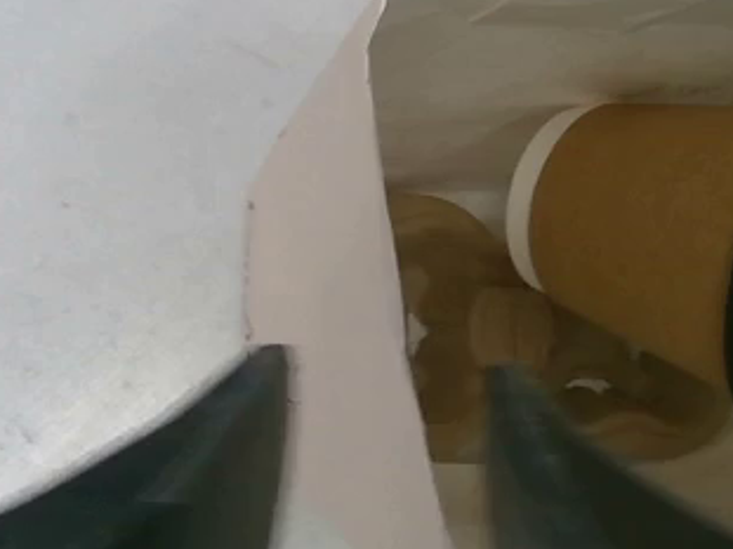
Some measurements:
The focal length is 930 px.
[request] depth check: the spot at pixel (76,326) beyond the spot at pixel (595,199)? (yes/no)
[reply] yes
[request] please estimate depth for the spot at pixel (503,305)
I need it in millimetres. No need to be exact. Don't use digits.
[reply] three hundred eighty-four millimetres
[request] From the camera, how far is the spot at pixel (93,170) (millimetres)? No need to be exact. Don't use digits.
[reply] four hundred nine millimetres
[request] Please tell me the depth of the spot at pixel (104,29) as seen from the camera. I need it in millimetres. No need to be exact. Don't use digits.
[reply] four hundred twenty-two millimetres
[request] Need depth of the spot at pixel (20,302) from the camera. I need it in millimetres. No need to be exact. Don't use digits.
[reply] three hundred ninety-four millimetres
[request] So how far away from us is the spot at pixel (76,281) in this picture (millimetres)? No need to be exact. Don't use digits.
[reply] three hundred ninety-nine millimetres
[request] If you stretched a string from the spot at pixel (76,281) straight to the spot at pixel (104,29), how long would it be (millimetres)? No need to be exact. Don't use digits.
[reply] one hundred sixteen millimetres
[request] Calculate the distance from the spot at pixel (595,199) to the spot at pixel (20,302). I need it in millimetres. No need to be exact. Don't use digits.
[reply] two hundred fifty-four millimetres
